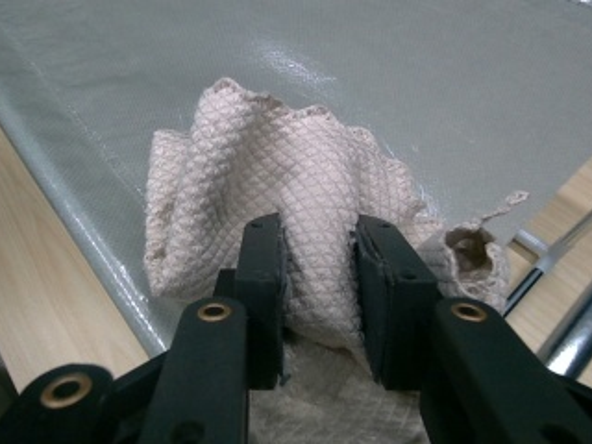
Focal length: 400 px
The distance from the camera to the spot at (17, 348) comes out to 27.9 cm.
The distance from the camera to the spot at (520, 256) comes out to 33.6 cm.
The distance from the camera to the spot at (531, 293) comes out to 31.8 cm.
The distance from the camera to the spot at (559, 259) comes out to 33.6 cm.
